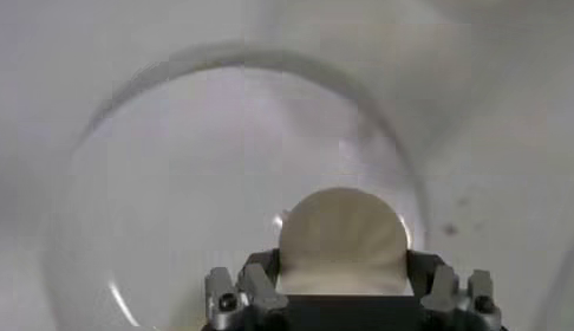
What's the depth of the surface at <280, 106> in this frame?
[1] 18 centimetres
[2] 33 centimetres
[3] 9 centimetres
Answer:
[2]
Estimate the camera's range to the plate located at <156, 209>.
[1] 11 centimetres
[2] 34 centimetres
[3] 59 centimetres
[4] 20 centimetres
Answer:
[2]
What's the camera depth reading for the surface at <5, 181>?
[1] 17 centimetres
[2] 33 centimetres
Answer:
[2]
Let me know the depth of the surface at <82, 292>.
[1] 4 centimetres
[2] 8 centimetres
[3] 34 centimetres
[4] 17 centimetres
Answer:
[3]
Between the surface at <487, 24> and the plate located at <156, 209>, how far is it?
[1] 24 centimetres
[2] 35 centimetres
Answer:
[2]
distance camera the surface at <487, 24>
[1] 36 centimetres
[2] 60 centimetres
[3] 21 centimetres
[4] 101 centimetres
Answer:
[1]
Can you measure the surface at <111, 19> to the surface at <82, 292>?
[1] 22 centimetres
[2] 15 centimetres
Answer:
[1]
how about the surface at <180, 306>, is it farther than 80 centimetres from the camera
[1] Yes
[2] No
Answer:
[2]
